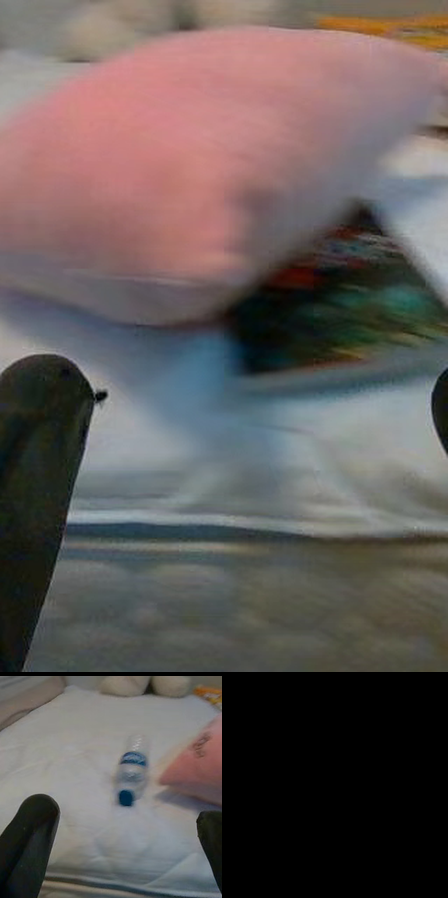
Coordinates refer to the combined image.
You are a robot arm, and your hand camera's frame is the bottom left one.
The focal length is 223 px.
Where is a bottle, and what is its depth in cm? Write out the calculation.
Pixel: (131, 769)
Endpoints: (117, 769), (147, 772)
Apparent size = √((147 - 117)² + (772 - 769)²) = 30 px
True size ≈ 5.8 cm
Depth = focal length × true size / apparent size = 223 × 5.8 / 30 = 43.1 cm
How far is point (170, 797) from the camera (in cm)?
40.3
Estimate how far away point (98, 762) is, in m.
0.516
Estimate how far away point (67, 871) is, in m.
0.331
